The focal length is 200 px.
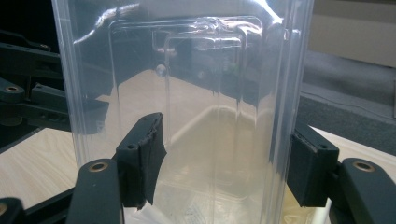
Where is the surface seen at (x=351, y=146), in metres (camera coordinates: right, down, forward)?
(0.299, 0.065, 0.389)

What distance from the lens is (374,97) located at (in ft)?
4.99

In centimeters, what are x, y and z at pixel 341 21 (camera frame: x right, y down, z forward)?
(96.0, -60.5, 133.8)

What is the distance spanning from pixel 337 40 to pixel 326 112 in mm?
505

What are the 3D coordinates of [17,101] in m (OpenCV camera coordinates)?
(-0.094, -0.006, 0.105)

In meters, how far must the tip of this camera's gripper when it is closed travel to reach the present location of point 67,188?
0.36

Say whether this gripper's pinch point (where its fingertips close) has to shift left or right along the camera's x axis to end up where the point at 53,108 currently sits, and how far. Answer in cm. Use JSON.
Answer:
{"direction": "left", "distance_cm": 9.2}

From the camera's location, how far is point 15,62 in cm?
15.1

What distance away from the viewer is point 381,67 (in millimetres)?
1840

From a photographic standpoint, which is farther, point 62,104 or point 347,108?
point 347,108

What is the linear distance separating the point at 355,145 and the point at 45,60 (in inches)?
19.56

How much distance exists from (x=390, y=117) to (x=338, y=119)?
336 mm

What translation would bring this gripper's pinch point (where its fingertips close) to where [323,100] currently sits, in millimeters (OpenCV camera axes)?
(952, -103, 1419)

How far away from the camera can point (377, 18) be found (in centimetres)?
124.4

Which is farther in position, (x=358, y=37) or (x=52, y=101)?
(x=358, y=37)

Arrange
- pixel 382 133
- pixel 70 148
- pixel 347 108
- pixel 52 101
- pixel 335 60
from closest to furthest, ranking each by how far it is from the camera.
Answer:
pixel 52 101 < pixel 70 148 < pixel 382 133 < pixel 347 108 < pixel 335 60

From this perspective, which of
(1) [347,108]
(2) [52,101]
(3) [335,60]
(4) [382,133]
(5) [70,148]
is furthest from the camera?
(3) [335,60]

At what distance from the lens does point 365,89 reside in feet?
5.28

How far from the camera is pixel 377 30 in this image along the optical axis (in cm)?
127.2

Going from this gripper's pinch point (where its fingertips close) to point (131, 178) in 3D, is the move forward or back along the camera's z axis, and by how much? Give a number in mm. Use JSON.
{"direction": "back", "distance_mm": 44}

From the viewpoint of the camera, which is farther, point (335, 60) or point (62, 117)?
point (335, 60)

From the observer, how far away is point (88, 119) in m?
0.10

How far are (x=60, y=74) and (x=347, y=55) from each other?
5.723 feet

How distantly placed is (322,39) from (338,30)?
0.339 ft

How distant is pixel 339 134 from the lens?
1.26 metres

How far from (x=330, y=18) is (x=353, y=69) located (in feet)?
2.51

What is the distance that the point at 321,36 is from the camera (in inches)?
56.43
